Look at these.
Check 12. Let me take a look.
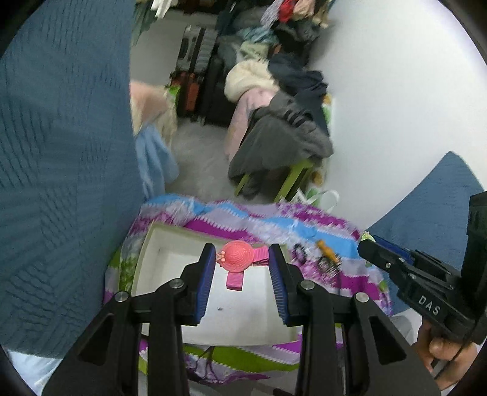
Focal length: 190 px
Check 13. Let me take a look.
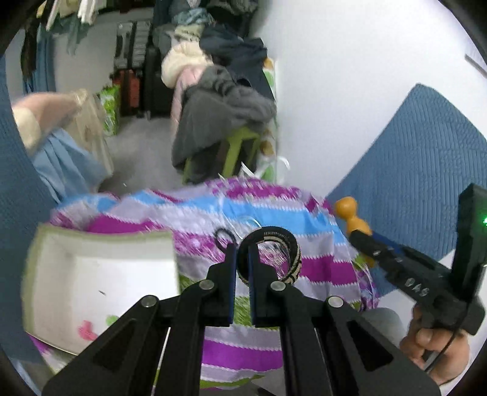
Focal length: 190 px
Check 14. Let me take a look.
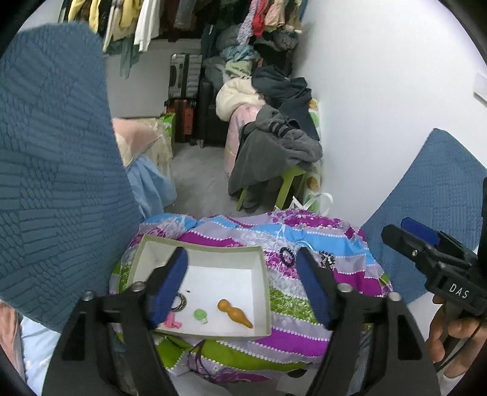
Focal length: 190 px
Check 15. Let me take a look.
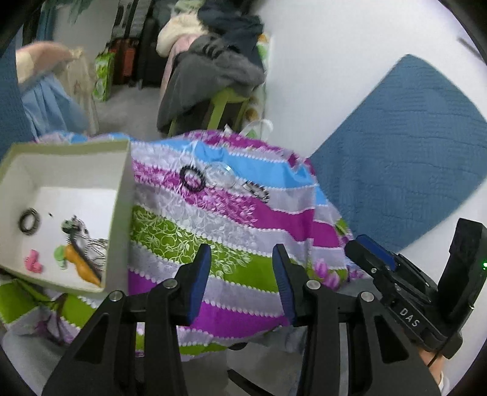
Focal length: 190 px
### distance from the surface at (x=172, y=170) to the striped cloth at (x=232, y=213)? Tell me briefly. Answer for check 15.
About 13.2cm.

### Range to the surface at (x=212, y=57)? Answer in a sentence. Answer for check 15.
It's about 54.7cm away.

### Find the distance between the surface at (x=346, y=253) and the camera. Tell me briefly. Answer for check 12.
49.4cm from the camera.

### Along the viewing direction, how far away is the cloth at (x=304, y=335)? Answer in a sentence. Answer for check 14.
The cloth at (x=304, y=335) sits about 31.4cm away.

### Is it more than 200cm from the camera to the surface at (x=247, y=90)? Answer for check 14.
No.

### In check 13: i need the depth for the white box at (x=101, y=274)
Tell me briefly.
Roughly 24.6cm.

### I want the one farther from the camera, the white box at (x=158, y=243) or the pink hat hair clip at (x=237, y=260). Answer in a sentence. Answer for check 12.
The white box is farther.

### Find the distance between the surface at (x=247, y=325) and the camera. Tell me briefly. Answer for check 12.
30.1cm or so.

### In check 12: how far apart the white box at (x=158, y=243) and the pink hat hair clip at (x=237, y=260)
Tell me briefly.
~26.8cm

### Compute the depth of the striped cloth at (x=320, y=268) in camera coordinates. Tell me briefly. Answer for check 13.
Maybe 38.1cm.

